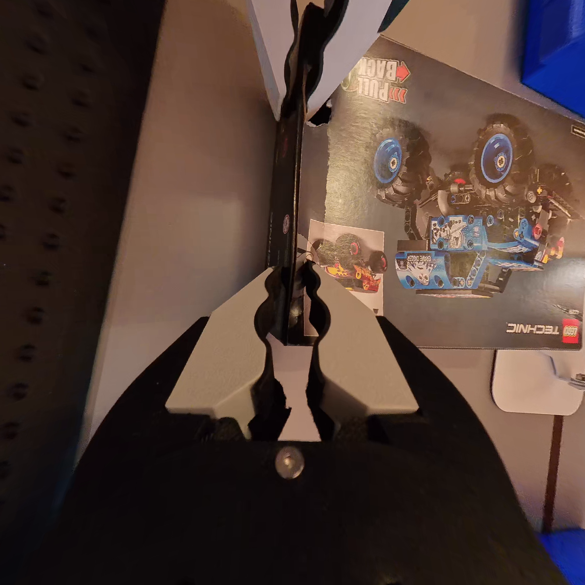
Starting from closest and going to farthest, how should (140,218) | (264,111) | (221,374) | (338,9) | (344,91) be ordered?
(221,374) → (338,9) → (344,91) → (140,218) → (264,111)

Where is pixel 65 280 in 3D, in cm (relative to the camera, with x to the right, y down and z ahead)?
(-13.6, -0.7, 14.7)

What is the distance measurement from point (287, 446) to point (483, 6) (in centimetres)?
46.2

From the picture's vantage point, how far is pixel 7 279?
0.449 ft

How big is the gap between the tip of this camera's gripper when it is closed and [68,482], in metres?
0.198

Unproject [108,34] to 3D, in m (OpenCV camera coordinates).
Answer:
(-0.114, -0.159, 0.152)

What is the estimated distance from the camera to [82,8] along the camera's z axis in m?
0.146

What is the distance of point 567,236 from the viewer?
202mm

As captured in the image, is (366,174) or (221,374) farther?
(366,174)

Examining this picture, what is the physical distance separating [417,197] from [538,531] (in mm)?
444

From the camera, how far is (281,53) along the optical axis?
122mm

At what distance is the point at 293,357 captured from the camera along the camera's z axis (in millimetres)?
209

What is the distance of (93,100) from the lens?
0.491ft

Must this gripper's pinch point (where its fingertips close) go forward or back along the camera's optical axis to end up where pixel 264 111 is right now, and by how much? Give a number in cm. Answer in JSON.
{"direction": "forward", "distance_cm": 4.7}

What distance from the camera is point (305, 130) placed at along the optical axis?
14.2 cm

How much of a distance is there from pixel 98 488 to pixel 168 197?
0.177 m

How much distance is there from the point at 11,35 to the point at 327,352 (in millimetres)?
239

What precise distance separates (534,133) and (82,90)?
316 millimetres

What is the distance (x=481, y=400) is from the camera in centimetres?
27.3

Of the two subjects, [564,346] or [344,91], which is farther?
[564,346]

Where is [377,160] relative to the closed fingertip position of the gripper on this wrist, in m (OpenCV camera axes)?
(0.053, -0.068, 0.002)

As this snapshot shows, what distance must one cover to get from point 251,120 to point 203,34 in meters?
0.067

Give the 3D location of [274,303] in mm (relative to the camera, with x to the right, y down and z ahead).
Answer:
(-11, 7, 150)

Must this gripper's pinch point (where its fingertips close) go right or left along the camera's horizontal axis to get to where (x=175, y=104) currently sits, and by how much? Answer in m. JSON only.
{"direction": "left", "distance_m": 0.086}

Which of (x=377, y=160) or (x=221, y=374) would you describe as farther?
(x=377, y=160)

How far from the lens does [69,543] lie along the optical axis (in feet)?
0.138

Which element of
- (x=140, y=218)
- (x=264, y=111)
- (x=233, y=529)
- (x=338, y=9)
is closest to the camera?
(x=233, y=529)
